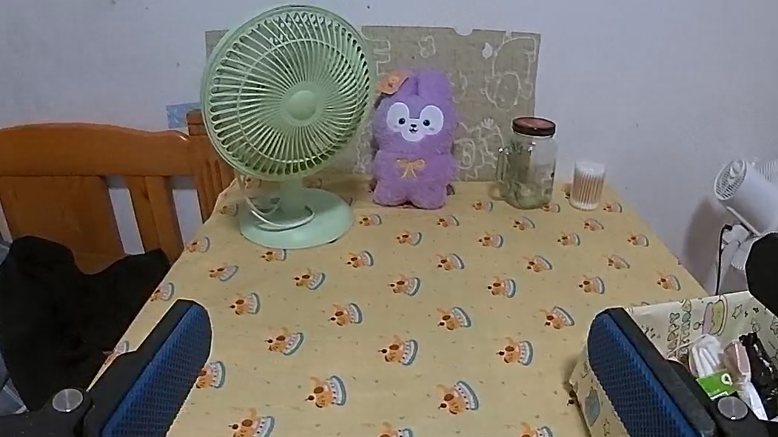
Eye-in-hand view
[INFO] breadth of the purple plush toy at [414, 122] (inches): 5
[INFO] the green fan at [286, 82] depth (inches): 20
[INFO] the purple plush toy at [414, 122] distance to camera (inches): 28
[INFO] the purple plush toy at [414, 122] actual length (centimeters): 22
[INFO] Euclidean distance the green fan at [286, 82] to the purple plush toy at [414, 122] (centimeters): 27
